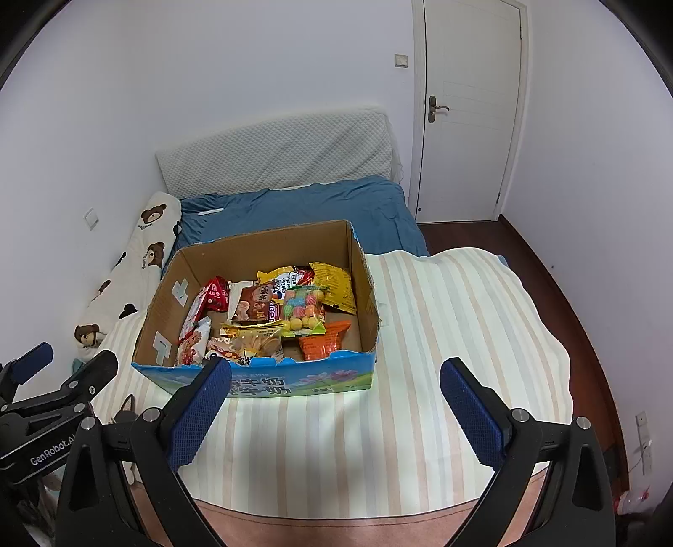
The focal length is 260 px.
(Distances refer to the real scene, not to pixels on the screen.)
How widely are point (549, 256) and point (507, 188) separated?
712mm

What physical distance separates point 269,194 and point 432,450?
1683 mm

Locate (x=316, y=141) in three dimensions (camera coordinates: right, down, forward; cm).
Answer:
(-10.8, -90.1, 139.8)

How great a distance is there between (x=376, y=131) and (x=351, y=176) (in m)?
0.346

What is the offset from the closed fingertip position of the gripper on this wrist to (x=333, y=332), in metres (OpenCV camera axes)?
(-0.002, 0.029, 0.246)

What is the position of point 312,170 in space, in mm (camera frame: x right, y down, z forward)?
(-140, -759, 1540)

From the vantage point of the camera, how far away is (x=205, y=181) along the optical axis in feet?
4.940

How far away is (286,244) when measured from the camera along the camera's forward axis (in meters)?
0.484

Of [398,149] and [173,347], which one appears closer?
[173,347]

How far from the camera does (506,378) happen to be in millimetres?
332

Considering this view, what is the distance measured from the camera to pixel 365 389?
365 millimetres

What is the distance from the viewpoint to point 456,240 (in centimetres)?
180.0

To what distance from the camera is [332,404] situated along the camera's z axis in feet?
1.170

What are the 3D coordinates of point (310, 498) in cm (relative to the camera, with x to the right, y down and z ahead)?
(-3.3, 29.0, 26.5)

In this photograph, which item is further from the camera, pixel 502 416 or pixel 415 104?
pixel 415 104

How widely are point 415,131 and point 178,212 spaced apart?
1695 millimetres

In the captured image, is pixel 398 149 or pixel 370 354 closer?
pixel 370 354

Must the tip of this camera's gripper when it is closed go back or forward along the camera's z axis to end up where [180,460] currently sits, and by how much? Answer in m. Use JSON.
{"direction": "back", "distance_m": 0.071}

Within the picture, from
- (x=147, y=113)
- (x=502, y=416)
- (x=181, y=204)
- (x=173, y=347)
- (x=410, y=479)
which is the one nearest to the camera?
(x=502, y=416)

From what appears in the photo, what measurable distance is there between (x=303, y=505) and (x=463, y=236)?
79.59 inches

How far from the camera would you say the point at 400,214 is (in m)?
1.308

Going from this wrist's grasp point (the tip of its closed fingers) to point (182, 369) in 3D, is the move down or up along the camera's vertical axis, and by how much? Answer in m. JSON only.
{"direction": "down", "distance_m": 0.071}

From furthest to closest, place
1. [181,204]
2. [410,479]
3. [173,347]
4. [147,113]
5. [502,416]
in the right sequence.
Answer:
[181,204]
[147,113]
[173,347]
[410,479]
[502,416]

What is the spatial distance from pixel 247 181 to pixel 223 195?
218mm

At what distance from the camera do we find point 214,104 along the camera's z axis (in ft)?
3.719

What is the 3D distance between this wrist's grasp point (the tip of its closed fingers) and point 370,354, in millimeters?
163

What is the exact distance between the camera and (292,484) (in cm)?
28.0
